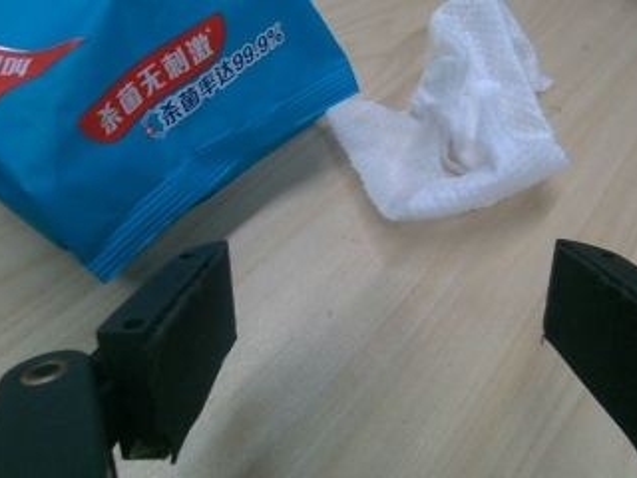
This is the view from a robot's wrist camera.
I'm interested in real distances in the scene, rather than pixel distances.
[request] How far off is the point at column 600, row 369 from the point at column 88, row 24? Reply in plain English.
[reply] 5.3in or so.
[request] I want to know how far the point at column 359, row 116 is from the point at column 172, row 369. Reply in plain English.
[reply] Roughly 6.0in.
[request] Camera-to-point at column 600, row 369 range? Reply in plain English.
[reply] Roughly 3.0in from the viewpoint.
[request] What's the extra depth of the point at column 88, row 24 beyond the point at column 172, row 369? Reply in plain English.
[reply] 1.4in behind.
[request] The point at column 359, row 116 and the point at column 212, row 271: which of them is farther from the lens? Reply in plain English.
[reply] The point at column 359, row 116 is the more distant one.
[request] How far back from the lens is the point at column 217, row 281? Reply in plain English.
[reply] 3.5in.
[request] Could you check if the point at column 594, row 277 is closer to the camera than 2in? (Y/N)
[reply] N
